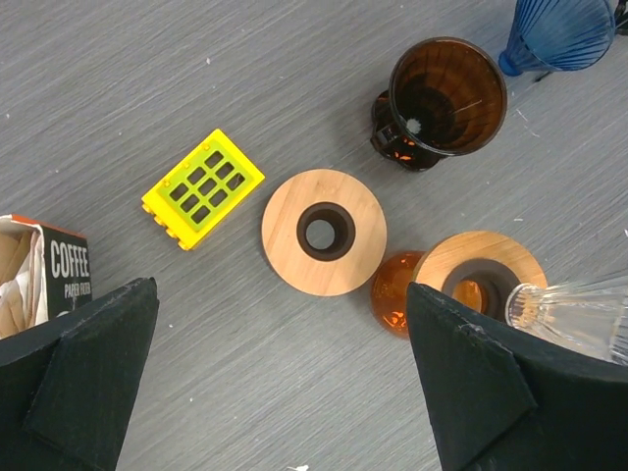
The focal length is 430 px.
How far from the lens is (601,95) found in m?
0.489

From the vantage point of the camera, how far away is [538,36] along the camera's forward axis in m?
0.457

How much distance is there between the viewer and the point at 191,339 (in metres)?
0.404

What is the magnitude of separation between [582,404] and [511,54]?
45.0cm

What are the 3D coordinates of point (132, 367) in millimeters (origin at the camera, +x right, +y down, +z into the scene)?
(-55, 40, 124)

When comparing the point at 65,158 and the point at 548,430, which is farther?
the point at 65,158

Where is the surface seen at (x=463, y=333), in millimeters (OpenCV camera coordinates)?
(35, 23, 103)

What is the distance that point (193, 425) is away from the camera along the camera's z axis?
1.305ft

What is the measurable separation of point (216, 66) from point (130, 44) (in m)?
0.088

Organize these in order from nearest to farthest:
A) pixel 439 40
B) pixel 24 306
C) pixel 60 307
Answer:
pixel 24 306, pixel 60 307, pixel 439 40

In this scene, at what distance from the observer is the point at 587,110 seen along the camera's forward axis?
485mm

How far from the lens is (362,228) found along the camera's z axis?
40.9cm

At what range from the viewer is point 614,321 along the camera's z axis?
0.217 m

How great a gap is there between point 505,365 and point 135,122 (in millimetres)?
415

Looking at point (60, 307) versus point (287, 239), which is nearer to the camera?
point (60, 307)

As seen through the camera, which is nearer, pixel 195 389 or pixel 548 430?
pixel 548 430

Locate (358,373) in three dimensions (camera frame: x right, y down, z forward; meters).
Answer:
(0.044, 0.137, 0.425)

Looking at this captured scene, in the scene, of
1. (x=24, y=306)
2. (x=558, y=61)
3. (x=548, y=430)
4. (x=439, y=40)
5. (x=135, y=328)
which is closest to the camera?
(x=548, y=430)

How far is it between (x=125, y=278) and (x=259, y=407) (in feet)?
0.595

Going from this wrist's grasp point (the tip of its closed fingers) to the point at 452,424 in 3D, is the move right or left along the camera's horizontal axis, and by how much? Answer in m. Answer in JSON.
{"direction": "right", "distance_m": 0.047}

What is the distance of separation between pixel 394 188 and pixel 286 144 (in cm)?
12.1

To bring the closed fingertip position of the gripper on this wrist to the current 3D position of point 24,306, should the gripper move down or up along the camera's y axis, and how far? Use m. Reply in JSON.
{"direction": "down", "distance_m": 0.028}

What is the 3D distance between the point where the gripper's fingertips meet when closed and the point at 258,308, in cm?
27.5

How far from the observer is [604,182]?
0.481 meters

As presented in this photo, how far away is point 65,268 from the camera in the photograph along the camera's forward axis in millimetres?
315

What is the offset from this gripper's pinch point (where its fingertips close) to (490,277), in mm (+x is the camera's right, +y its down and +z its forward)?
(136, 11, 158)

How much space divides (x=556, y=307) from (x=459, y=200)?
0.738 feet
